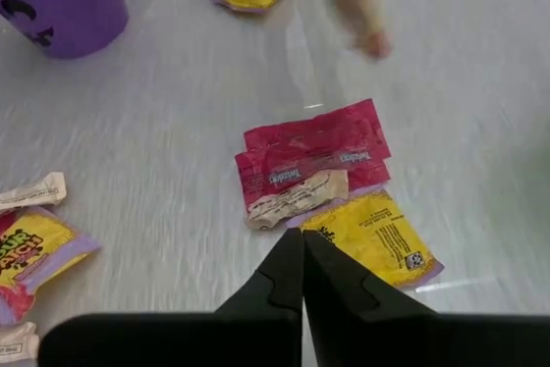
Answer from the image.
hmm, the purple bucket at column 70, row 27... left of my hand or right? left
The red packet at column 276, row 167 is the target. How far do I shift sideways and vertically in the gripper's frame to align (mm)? 7 left, 23 down
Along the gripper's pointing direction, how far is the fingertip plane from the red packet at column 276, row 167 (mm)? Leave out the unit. 151
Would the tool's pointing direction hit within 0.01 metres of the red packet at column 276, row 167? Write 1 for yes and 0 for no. 0
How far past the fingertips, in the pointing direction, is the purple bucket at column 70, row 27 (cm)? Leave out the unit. 27.1
